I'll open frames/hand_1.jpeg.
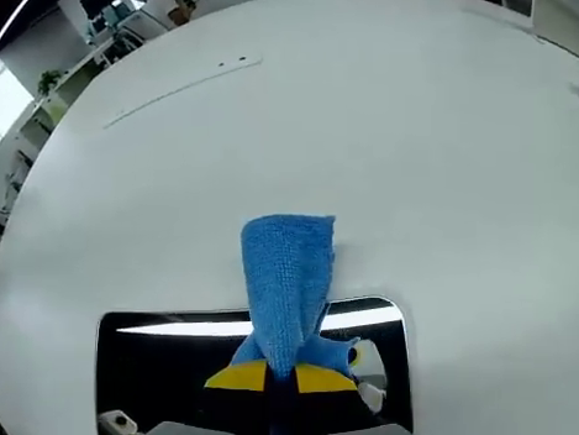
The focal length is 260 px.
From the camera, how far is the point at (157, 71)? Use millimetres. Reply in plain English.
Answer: 378 millimetres.
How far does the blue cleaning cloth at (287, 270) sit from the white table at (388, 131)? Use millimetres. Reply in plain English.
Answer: 154 millimetres
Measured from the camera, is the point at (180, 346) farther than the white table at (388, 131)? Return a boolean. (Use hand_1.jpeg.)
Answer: false
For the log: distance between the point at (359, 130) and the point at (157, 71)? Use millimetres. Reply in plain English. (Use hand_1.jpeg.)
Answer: Approximately 395 millimetres.
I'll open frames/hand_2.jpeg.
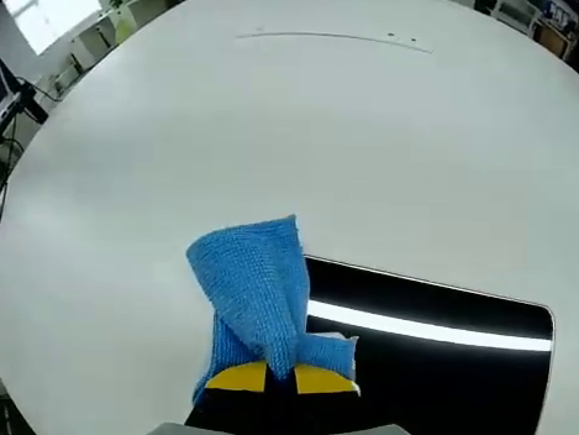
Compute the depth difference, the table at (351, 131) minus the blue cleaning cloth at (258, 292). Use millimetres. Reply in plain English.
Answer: I'd say 100 millimetres.
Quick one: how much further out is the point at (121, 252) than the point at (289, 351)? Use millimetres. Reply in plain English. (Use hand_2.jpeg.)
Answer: Roughly 79 millimetres farther from the camera.
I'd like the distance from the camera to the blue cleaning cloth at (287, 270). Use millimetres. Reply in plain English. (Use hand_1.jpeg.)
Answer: Depth: 111 millimetres.
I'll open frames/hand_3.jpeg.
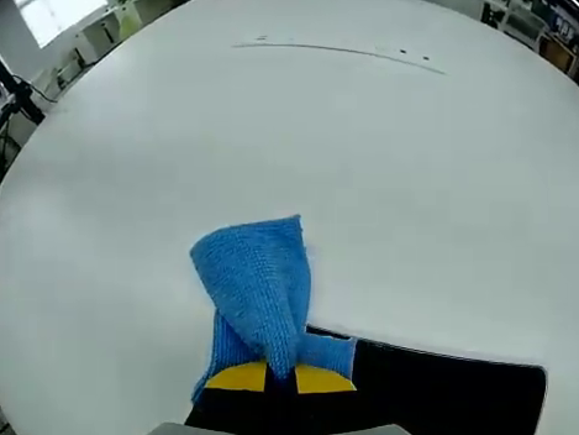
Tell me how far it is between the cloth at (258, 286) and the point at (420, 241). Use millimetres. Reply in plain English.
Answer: Best guess: 115 millimetres.
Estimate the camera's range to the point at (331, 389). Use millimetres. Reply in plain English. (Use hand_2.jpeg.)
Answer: It's 77 millimetres away.
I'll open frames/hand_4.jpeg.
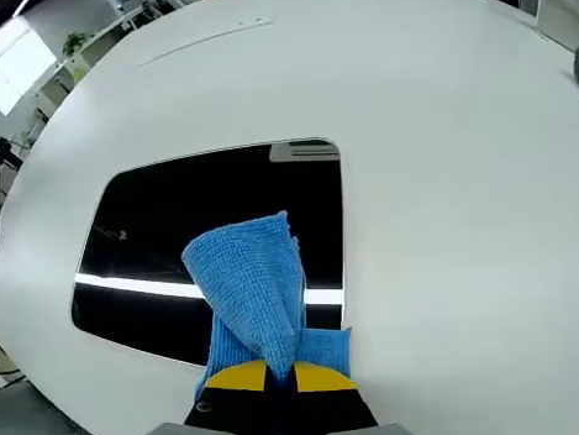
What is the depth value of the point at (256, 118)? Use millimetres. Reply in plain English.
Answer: 224 millimetres.
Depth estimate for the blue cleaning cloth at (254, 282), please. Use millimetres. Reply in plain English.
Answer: Approximately 109 millimetres.
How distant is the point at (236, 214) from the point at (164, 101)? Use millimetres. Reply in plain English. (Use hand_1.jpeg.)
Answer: ~236 millimetres
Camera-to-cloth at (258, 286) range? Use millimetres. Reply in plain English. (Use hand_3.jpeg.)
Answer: About 109 millimetres from the camera.
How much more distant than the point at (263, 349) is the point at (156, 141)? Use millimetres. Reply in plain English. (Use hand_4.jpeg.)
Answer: The point at (156, 141) is 152 millimetres farther back.
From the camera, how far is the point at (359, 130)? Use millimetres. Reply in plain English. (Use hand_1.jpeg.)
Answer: Its depth is about 204 millimetres.
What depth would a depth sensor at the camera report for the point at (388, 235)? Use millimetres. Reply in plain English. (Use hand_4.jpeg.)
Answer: Approximately 151 millimetres.
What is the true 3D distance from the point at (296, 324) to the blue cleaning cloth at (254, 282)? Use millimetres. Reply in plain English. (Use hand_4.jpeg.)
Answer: Estimated: 26 millimetres.
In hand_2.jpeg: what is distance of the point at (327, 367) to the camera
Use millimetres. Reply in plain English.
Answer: 100 millimetres, roughly.
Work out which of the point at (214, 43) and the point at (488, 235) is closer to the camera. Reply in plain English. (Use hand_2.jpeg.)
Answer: The point at (488, 235).
